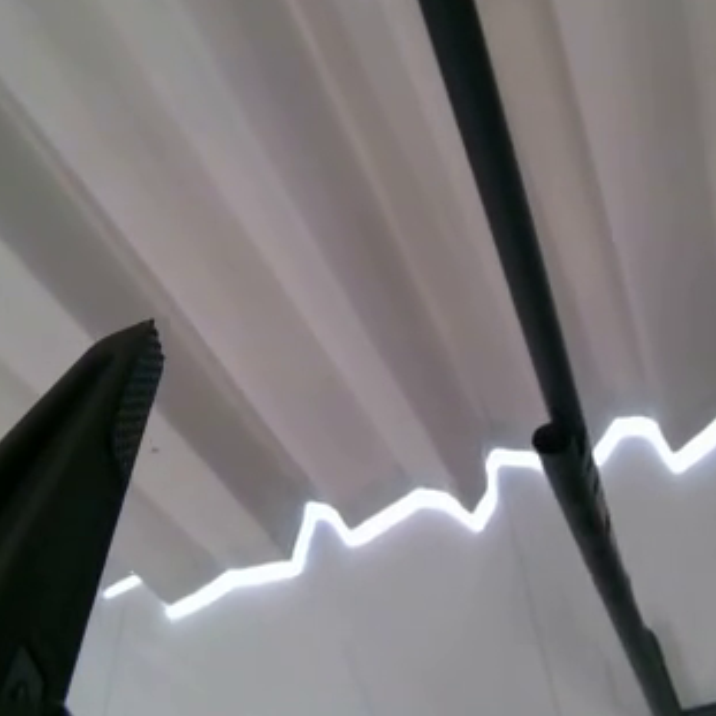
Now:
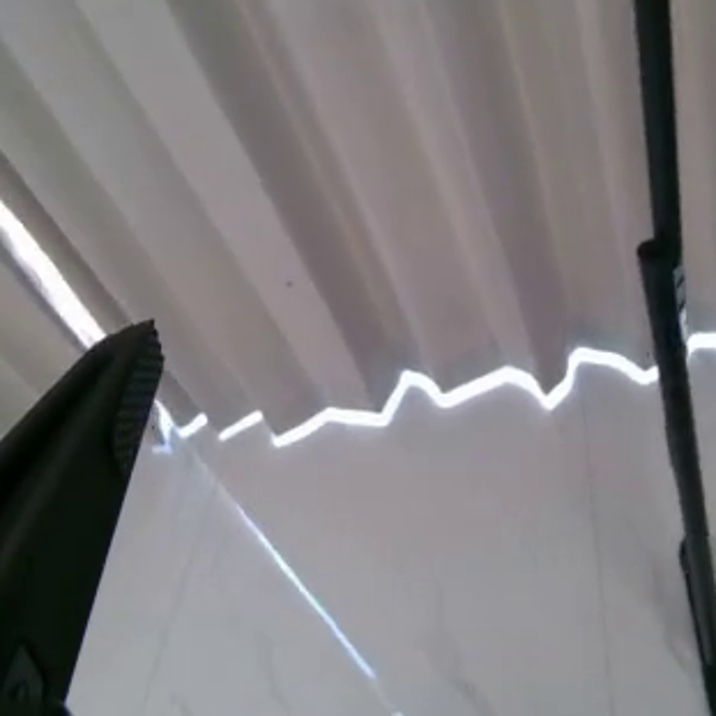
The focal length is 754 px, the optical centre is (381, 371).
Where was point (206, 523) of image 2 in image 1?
[107, 697]
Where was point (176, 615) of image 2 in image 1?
out of view
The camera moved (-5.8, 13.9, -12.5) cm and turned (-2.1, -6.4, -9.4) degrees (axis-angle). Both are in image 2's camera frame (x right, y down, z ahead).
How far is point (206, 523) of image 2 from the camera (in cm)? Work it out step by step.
In image 1: (107, 697)
Lens distortion: small
With the camera's turn undone = (107, 697) rotated by (2.1, 6.4, 9.4) degrees = (157, 614)
Parallax in y = 614 - 523 = 91 px
Pixels from centre = 614 - 371 = 243 px
Depth = (focal length * move down - pixels from centre * move ahead) / parallax = (754 * 13.9 - 243 * (-12.5)) / 91 = (10480.6 - (-3037.5)) / 91 = 13518.1 / 91 = 148.6 cm
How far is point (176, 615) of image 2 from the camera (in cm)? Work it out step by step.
In image 1: out of view, so can't triangulate
Depth by eye: about 135.0 cm
